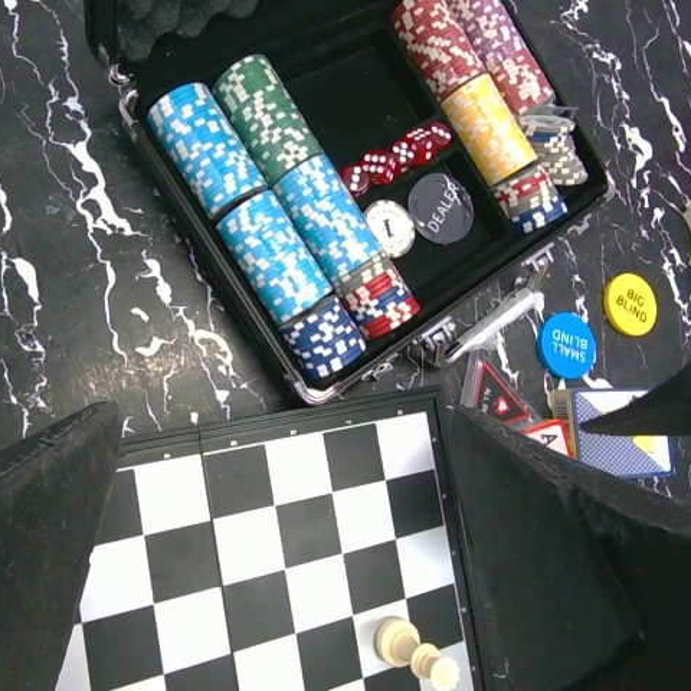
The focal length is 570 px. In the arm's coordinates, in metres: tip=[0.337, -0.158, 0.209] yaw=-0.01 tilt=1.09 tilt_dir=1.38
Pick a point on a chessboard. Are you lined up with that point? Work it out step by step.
Chessboard: at (275, 577)
Spot straight below the gripper: (185, 438)
Offset right in the picture ≈ 0.054 m
Offset up in the picture ≈ -0.075 m
Picture right, in the arm's axes = (cos(yaw), sin(yaw)) = (cos(-0.01), sin(-0.01)) = (1.000, -0.010)
Picture up, in the arm's axes = (-sin(yaw), cos(yaw)) = (0.010, 1.000)
Move = offset right × picture right + offset up × picture up = 0.054 × (1.000, -0.010) + (-0.075) × (0.010, 1.000) = (0.053, -0.076) m
New position = tip + move = (0.337, -0.158) + (0.053, -0.076) = (0.390, -0.234) m
Length of the move = √(0.053² + (-0.076)²) = 0.093 m
Lined up (within 0.02 m)? 0.093 ≥ 0.02, so no
